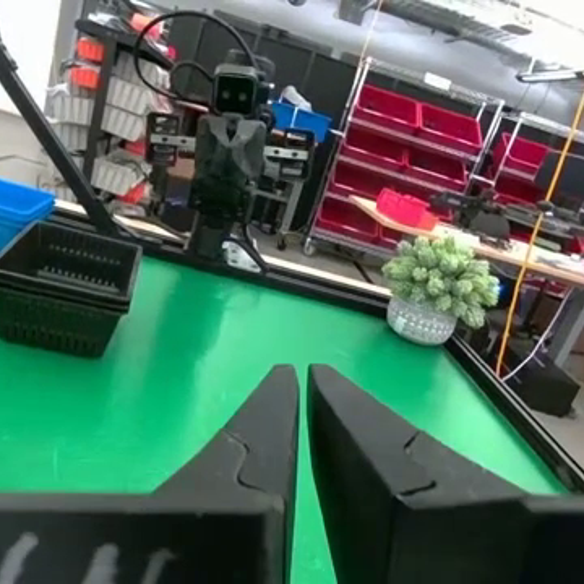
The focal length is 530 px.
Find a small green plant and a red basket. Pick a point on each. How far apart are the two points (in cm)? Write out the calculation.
Small green plant: pixel (435, 273), depth ≈ 65.6 cm
Red basket: pixel (385, 107), depth ≈ 384.4 cm
Offset across the image ≈ 154.9 cm
Depth offset = 384.4 - 65.6 = 318.8 cm
Distance = sqrt(offset across the image^2 + depth offset^2) = sqrt(154.9^2 + 318.8^2) = 354.4 cm
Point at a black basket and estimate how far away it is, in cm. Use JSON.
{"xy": [75, 265], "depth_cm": 54.3}
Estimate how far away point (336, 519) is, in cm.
8.2
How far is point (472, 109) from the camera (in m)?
4.005
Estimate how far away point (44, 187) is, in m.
2.622
